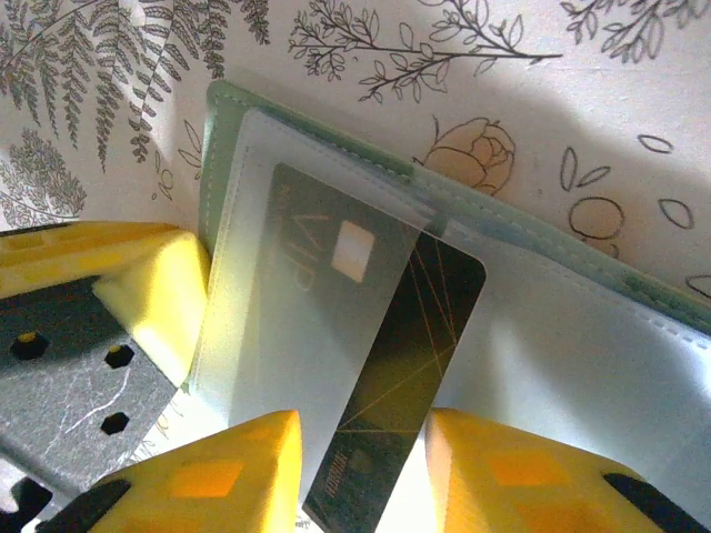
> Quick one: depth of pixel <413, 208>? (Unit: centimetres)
Maybe 9 cm.
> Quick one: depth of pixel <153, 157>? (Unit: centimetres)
Maybe 14 cm.
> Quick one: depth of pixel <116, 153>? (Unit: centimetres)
Maybe 15 cm.
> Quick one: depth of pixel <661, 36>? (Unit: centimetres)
Maybe 7 cm.
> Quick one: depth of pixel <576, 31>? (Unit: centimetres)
Maybe 7 cm.
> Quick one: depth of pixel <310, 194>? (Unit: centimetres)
Maybe 10 cm.
